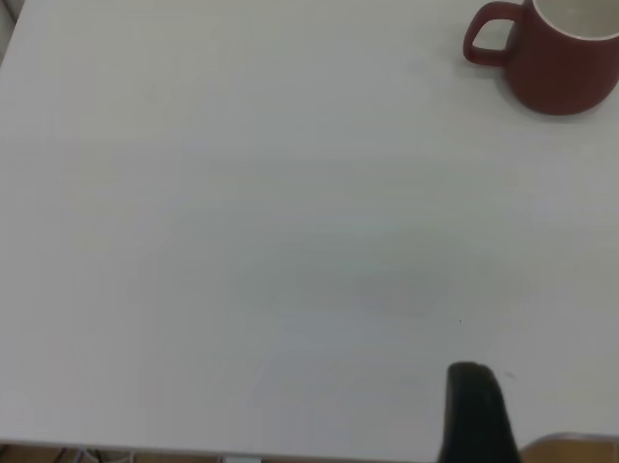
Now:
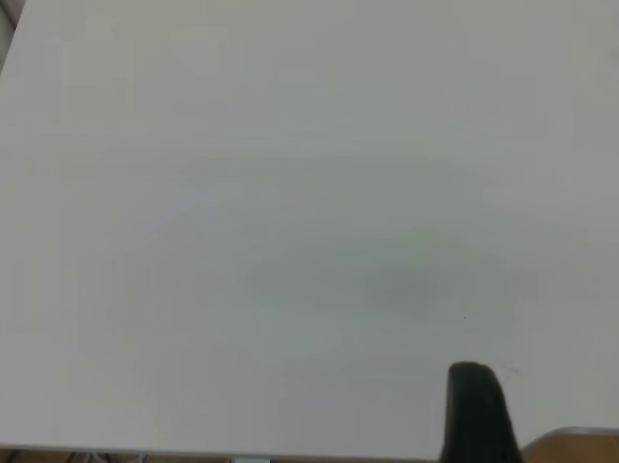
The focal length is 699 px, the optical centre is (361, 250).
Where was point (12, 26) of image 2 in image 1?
[12, 20]
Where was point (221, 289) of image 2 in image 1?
[218, 288]
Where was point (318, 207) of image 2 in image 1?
[317, 207]
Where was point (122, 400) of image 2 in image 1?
[118, 397]
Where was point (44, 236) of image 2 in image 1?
[41, 230]
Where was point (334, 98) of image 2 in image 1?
[335, 99]
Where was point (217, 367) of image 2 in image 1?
[214, 366]
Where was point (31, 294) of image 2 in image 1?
[27, 289]
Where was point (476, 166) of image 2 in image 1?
[476, 169]
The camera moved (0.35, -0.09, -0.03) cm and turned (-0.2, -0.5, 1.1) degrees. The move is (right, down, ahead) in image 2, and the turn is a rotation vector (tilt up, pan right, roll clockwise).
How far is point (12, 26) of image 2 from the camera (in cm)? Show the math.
Match in image 1: (12, 20)
Lens distortion: small
Without the rotation = (12, 20) rotated by (0.2, 0.5, -1.1) degrees = (15, 25)
Parallax in x = 15 − 12 = 3 px, too small to triangulate
Estimated depth ≈ 60.6 cm
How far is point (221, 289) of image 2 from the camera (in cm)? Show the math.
Match in image 1: (218, 288)
Lens distortion: small
Without the rotation = (218, 288) rotated by (0.2, 0.5, -1.1) degrees = (225, 288)
Parallax in x = 225 − 221 = 4 px, too small to triangulate
Estimated depth ≈ 48.3 cm
